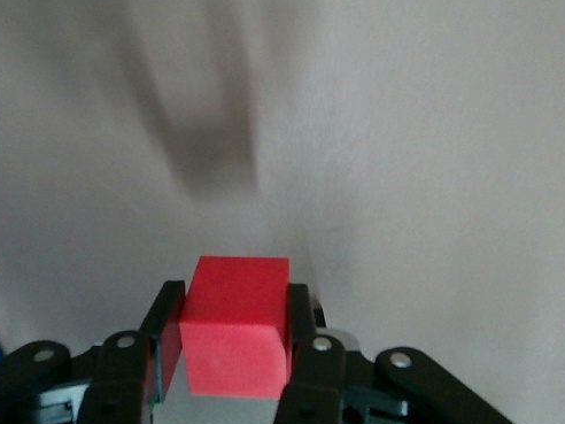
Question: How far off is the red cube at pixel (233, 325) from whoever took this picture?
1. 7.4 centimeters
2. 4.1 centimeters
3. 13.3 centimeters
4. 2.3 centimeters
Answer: 3

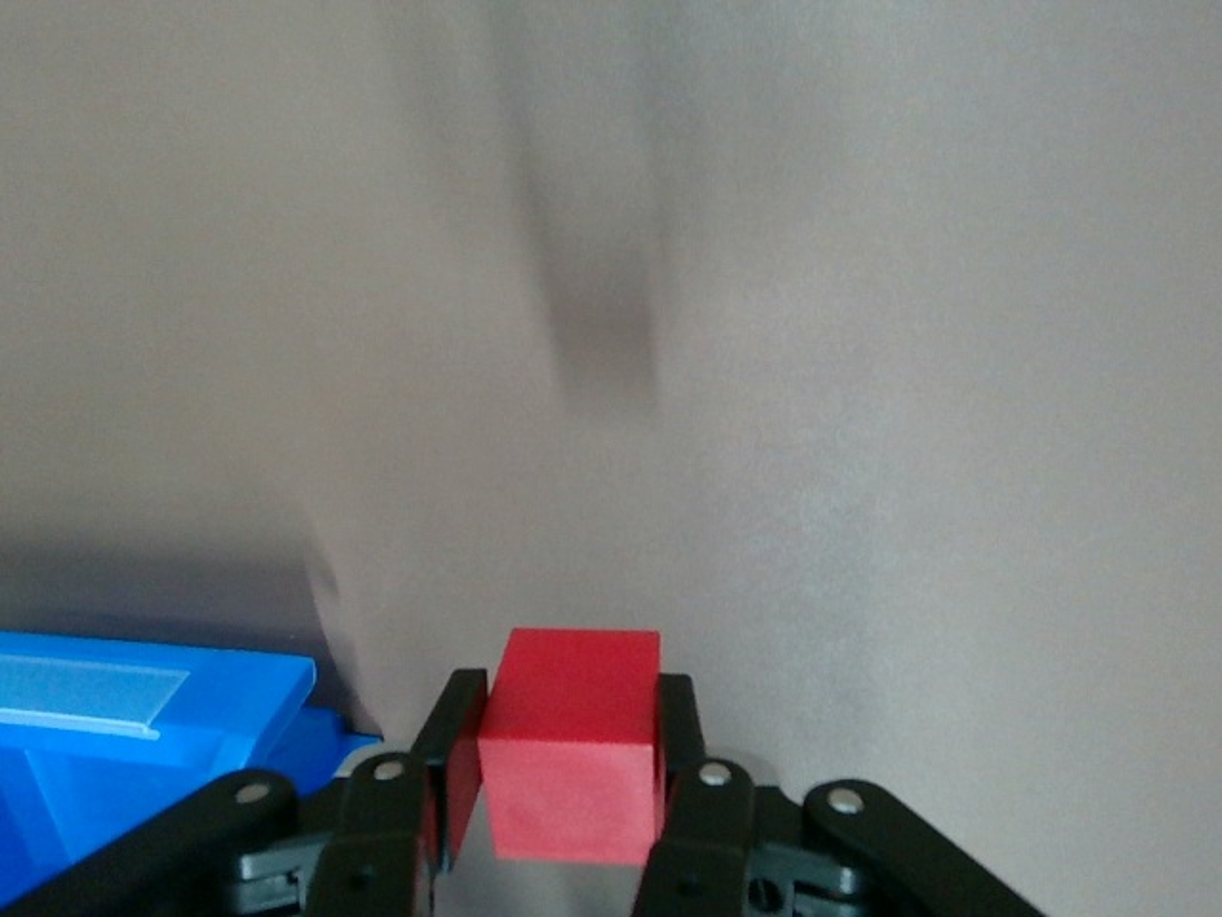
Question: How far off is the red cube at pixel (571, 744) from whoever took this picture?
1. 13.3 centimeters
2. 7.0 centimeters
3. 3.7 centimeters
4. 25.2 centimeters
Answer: 1

